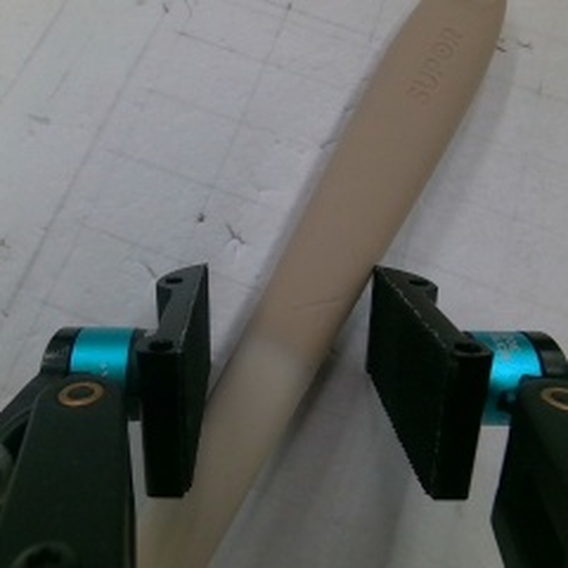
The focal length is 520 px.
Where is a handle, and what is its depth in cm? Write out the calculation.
Location: (356, 202)
Endpoints: (279, 260), (356, 302)
Size in the image = √((356 - 279)² + (302 - 260)²) = 88 px
Actual size ≈ 1.6 cm
Depth = focal length · actual size / size in the image = 520 · 1.6 / 88 = 9.5 cm
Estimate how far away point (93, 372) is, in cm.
7.4
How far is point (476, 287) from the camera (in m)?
0.118
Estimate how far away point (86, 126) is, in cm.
12.5
